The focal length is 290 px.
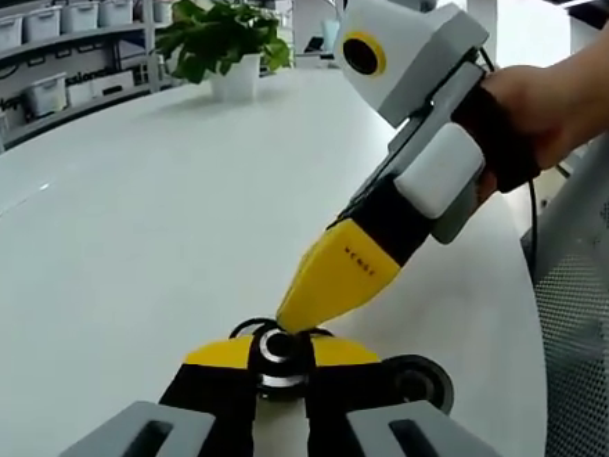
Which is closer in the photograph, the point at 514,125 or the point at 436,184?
the point at 436,184

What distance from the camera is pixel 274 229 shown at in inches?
9.23

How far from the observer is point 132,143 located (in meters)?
0.44

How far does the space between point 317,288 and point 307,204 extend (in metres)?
0.17

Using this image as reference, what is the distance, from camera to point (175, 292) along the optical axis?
173mm

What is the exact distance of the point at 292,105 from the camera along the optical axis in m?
0.65

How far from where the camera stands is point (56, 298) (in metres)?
0.15

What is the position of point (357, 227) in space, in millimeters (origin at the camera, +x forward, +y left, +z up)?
(98, -18, 0)

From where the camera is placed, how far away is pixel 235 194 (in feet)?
0.93

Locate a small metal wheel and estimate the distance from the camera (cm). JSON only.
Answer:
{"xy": [278, 353], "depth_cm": 12.6}

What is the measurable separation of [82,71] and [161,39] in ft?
7.07

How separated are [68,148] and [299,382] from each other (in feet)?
2.10

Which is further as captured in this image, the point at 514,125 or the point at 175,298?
the point at 175,298

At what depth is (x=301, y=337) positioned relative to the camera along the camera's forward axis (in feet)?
0.43

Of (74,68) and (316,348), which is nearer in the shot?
(316,348)

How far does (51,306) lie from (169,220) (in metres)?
0.13

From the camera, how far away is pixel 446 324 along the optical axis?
0.505 ft

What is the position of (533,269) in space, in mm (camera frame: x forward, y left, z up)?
(191, -195, -39)
